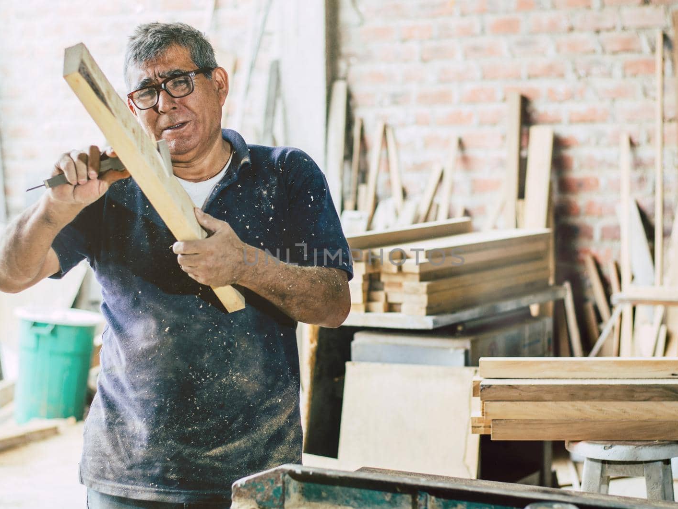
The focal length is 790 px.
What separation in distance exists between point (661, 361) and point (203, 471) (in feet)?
4.07

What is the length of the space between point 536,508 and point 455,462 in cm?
217

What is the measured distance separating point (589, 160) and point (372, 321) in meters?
1.82

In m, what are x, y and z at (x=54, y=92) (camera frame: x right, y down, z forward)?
(-1.90, -1.08, 5.31)

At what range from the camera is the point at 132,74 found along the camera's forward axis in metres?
1.78

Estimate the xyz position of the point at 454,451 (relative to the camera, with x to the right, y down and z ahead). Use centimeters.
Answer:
(47, 80, 319)

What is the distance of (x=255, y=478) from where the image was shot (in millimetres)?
1221

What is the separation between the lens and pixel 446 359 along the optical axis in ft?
10.8

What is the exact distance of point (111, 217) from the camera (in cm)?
182

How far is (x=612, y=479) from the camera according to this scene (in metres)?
3.81

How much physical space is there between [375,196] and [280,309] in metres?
3.12

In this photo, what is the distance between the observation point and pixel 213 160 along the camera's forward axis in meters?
1.87

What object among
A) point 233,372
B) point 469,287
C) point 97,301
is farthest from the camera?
point 97,301

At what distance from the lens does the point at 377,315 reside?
131 inches

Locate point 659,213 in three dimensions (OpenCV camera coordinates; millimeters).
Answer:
(1699, -218, 4167)

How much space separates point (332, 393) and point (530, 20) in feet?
7.69

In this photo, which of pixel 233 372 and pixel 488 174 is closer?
pixel 233 372

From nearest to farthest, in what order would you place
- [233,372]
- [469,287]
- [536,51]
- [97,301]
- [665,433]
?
[233,372], [665,433], [469,287], [536,51], [97,301]

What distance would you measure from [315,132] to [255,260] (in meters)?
3.33

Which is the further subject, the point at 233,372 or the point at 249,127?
the point at 249,127

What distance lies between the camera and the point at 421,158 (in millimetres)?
4692

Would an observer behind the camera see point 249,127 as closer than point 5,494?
No

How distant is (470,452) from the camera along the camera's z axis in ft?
10.4
